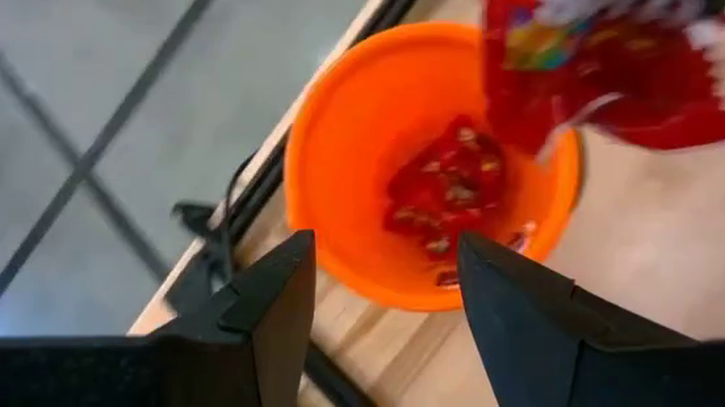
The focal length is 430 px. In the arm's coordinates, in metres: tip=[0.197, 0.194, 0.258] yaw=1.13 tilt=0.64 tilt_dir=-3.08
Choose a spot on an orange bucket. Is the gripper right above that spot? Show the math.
Orange bucket: pixel (402, 83)
Going straight down, the gripper lands at: (471, 256)
Offset right in the picture ≈ -0.031 m
Offset up in the picture ≈ 0.117 m
Picture right, in the arm's axes = (cos(yaw), sin(yaw)) = (cos(1.13), sin(1.13)) = (0.427, 0.904)
Picture up, in the arm's axes = (-sin(yaw), cos(yaw)) = (-0.904, 0.427)
Move = offset right × picture right + offset up × picture up = -0.031 × (0.427, 0.904) + 0.117 × (-0.904, 0.427) = (-0.119, 0.022) m
Goal = tip + move = (0.197, 0.194) + (-0.119, 0.022) = (0.078, 0.216) m
Distance to move = √((-0.119)² + 0.022²) = 0.121 m
Lined up (within 0.02 m)? 0.121 ≥ 0.02, so no
